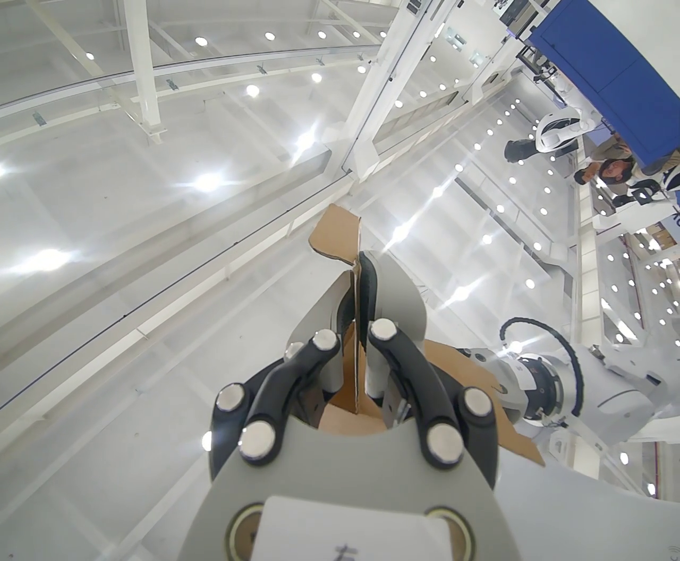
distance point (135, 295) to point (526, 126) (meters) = 10.71
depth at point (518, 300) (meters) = 5.95
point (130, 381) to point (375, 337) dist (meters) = 4.99
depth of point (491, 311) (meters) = 5.58
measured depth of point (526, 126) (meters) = 7.80
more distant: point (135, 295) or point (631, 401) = point (135, 295)
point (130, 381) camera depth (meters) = 3.44
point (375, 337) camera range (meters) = 0.09
